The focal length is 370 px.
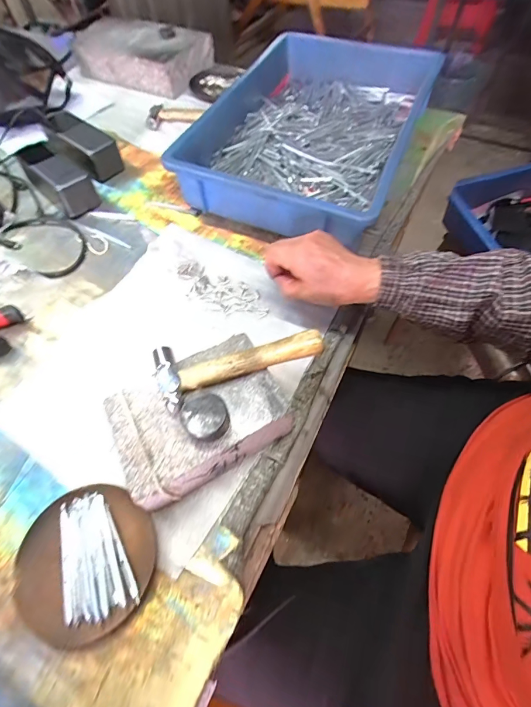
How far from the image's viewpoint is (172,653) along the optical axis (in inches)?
11.40

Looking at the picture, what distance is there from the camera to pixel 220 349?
353mm

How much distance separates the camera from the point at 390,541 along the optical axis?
0.829 metres

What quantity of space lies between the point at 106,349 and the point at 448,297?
14.98 inches

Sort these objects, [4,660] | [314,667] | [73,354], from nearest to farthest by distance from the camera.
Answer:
[4,660] → [314,667] → [73,354]

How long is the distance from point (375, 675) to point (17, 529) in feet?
1.159

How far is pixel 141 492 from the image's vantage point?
11.46 inches

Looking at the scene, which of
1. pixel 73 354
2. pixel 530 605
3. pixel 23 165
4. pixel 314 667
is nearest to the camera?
pixel 530 605

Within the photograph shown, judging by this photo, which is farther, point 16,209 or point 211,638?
point 16,209

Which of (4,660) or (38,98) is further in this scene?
(38,98)

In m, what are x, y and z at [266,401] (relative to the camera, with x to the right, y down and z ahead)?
(0.001, 0.043, 0.325)

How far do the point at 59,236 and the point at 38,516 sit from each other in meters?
0.382

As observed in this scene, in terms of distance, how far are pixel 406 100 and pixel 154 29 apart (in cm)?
51.8

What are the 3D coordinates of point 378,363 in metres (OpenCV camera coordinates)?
(0.329, 0.028, 1.074)

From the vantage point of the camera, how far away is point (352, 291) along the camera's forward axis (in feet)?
1.211

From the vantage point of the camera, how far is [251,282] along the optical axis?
0.475 metres

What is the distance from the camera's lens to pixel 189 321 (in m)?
0.449

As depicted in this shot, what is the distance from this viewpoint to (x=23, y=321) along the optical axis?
0.444m

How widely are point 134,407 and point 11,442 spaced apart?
0.510 feet

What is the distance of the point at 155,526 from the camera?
1.084 feet

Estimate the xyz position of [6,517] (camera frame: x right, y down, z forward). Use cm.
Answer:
(-23.8, 15.2, 33.8)

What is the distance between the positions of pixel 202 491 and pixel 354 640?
0.208 m

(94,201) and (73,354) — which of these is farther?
(94,201)
